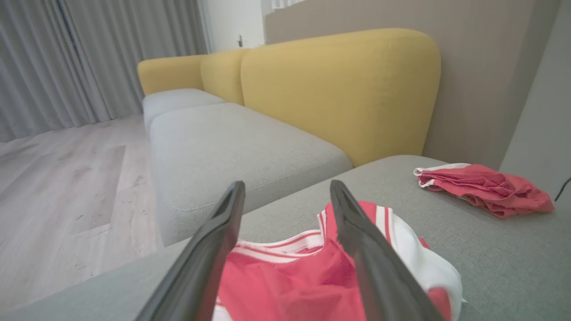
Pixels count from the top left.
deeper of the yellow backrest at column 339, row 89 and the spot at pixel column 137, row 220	The spot at pixel column 137, row 220
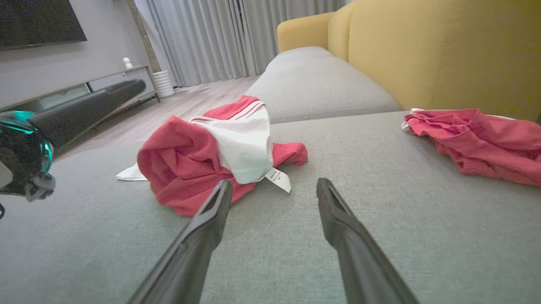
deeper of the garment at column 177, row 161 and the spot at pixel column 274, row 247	The garment at column 177, row 161
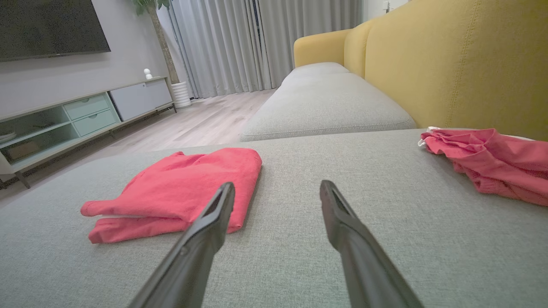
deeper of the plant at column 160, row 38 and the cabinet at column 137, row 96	The plant
